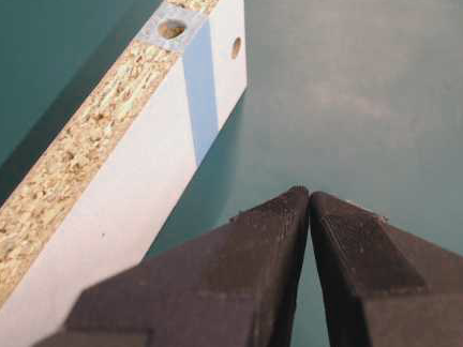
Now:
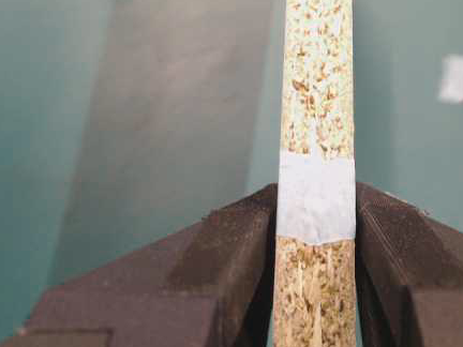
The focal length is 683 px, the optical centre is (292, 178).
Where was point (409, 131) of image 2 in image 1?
out of view
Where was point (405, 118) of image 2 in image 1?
out of view
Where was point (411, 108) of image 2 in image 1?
out of view
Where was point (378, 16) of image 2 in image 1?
out of view
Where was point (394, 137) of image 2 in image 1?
out of view
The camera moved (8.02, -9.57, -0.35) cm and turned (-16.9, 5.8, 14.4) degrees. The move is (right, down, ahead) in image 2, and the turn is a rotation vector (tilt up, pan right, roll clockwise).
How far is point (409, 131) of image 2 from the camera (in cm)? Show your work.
In image 1: out of view, so can't triangulate
Estimated depth ≈ 26.4 cm
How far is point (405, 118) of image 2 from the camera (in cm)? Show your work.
In image 1: out of view, so can't triangulate
Estimated depth ≈ 26.6 cm
